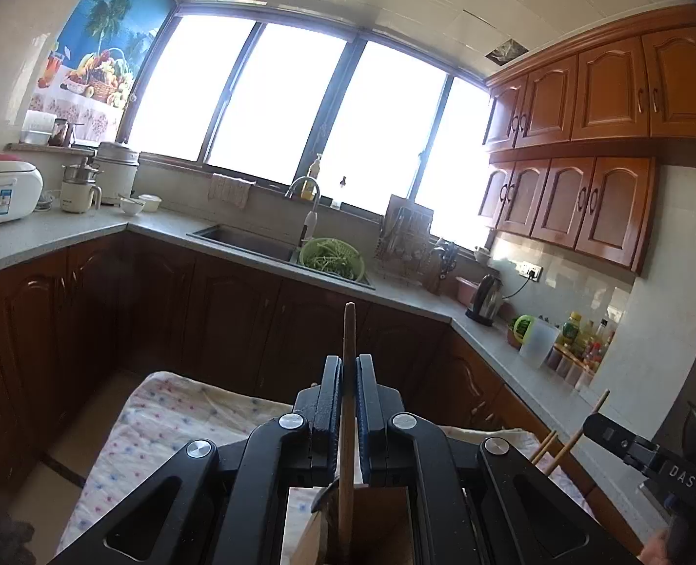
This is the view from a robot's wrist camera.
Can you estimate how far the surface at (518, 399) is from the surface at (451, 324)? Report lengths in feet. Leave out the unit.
1.7
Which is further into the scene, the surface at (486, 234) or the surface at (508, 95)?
surface at (486, 234)
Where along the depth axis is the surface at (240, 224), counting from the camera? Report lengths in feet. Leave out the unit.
5.1
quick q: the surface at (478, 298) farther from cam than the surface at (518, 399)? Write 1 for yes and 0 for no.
1
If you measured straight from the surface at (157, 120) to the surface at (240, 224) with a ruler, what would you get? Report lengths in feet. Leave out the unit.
3.3
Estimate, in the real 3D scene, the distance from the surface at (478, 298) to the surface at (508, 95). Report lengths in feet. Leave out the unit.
4.1
